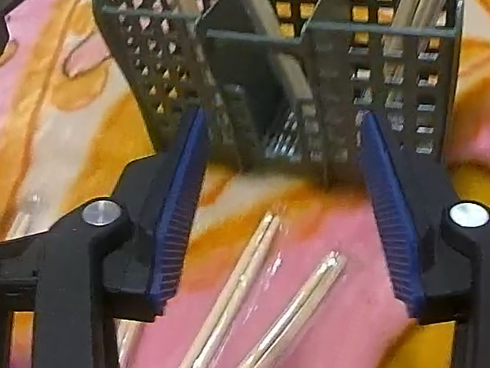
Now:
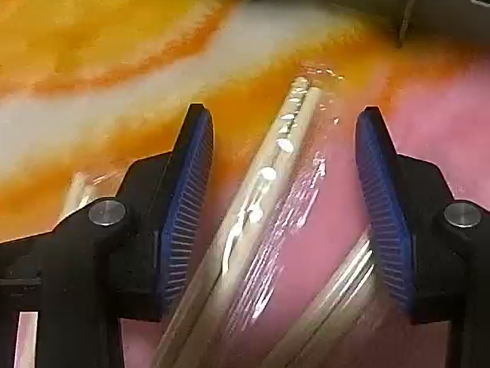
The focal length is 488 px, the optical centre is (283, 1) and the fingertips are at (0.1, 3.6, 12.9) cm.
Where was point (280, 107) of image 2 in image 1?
[256, 229]
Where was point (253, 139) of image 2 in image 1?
[240, 247]
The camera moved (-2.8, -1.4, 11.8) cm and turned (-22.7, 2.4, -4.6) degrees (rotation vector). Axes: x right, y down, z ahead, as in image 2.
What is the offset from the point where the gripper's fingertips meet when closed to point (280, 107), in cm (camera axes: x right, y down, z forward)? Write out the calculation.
Same point in image 1: (256, 229)
Lens distortion: too large to triangulate
Depth by eye: about 13.9 cm
Right of the camera = (x - centre x) * depth / focal length = (280 - 283) * 13.9 / 488 = -0.1 cm
Down from the camera = (y - centre y) * depth / focal length = (107 - 1) * 13.9 / 488 = 3.0 cm
From the fingertips = (right, down, depth) - fingertips = (-0.1, 3.0, 13.9) - (0.1, 3.6, 12.9) = (-0.2, -0.6, 1.0) cm
Between the fingers? maybe
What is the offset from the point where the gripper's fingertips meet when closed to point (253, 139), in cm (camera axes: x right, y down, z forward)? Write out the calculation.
Same point in image 1: (240, 247)
Lens distortion: too large to triangulate
Depth by eye: about 13.3 cm
Right of the camera = (x - centre x) * depth / focal length = (253 - 283) * 13.3 / 488 = -0.8 cm
Down from the camera = (y - centre y) * depth / focal length = (139 - 1) * 13.3 / 488 = 3.8 cm
From the fingertips = (right, down, depth) - fingertips = (-0.8, 3.8, 13.3) - (0.1, 3.6, 12.9) = (-0.9, 0.2, 0.4) cm
Between the fingers? yes
